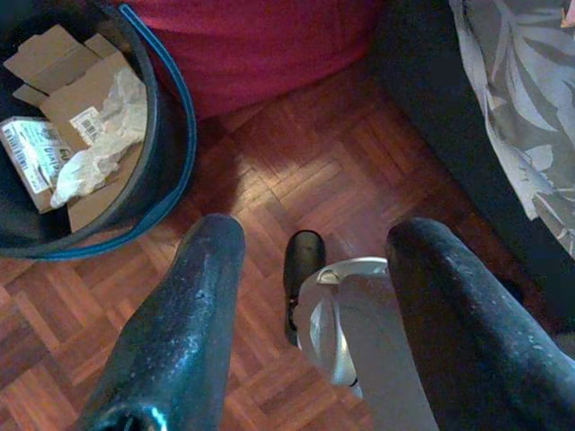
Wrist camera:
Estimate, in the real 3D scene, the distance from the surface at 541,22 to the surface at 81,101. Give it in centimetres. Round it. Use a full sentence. The surface at 81,101 lies at a distance from the surface at 541,22 of about 53 cm.
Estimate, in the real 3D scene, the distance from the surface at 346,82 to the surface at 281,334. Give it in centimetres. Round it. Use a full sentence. The surface at 281,334 lies at a distance from the surface at 346,82 of about 46 cm.
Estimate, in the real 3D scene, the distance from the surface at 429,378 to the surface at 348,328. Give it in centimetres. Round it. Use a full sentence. The surface at 348,328 lies at a distance from the surface at 429,378 of about 16 cm.
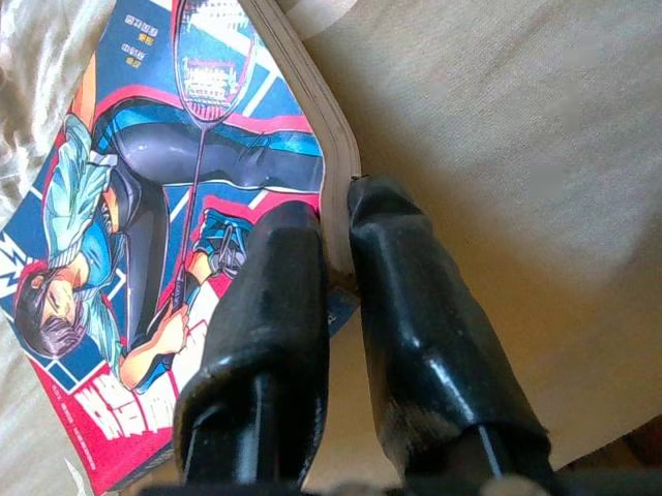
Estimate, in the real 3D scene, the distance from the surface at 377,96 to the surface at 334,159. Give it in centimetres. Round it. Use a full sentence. The surface at 334,159 lies at a distance from the surface at 377,96 of about 3 cm.
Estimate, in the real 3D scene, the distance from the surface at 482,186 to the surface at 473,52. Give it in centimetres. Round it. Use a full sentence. The surface at 473,52 lies at a distance from the surface at 482,186 of about 4 cm.
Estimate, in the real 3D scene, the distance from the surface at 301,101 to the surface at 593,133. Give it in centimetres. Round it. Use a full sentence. The surface at 593,133 lies at a distance from the surface at 301,101 of about 8 cm.
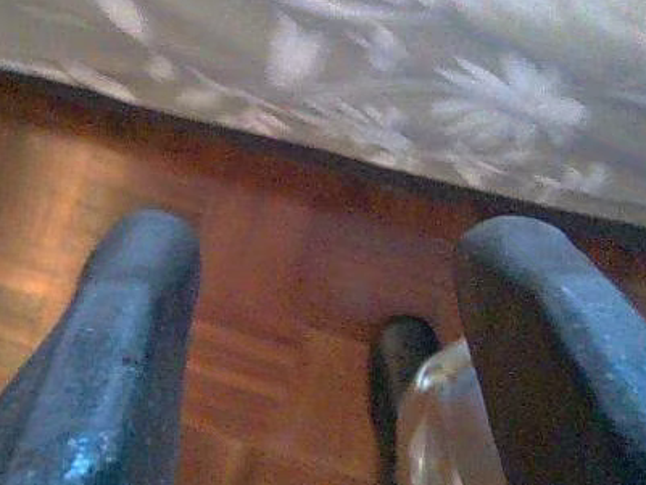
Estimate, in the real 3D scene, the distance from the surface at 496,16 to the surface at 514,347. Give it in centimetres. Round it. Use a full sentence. The surface at 514,347 lies at a distance from the surface at 496,16 of about 22 cm.
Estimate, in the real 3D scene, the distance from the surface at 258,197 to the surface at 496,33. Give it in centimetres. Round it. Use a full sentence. The surface at 496,33 lies at a distance from the surface at 258,197 of about 40 cm.
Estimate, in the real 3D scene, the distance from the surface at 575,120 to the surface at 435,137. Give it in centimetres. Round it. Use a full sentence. The surface at 435,137 lies at a distance from the surface at 575,120 of about 9 cm.
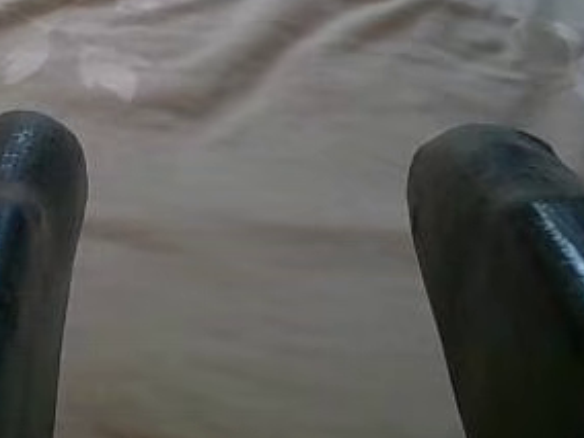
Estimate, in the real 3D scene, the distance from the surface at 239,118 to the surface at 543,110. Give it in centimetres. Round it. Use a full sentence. The surface at 543,110 lies at a distance from the surface at 239,118 of about 15 cm.
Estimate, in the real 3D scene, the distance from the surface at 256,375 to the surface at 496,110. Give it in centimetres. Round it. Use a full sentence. The surface at 496,110 lies at a distance from the surface at 256,375 of about 18 cm.
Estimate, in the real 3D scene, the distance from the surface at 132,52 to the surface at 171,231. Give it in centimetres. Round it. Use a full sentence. The surface at 171,231 lies at a distance from the surface at 132,52 of about 10 cm.
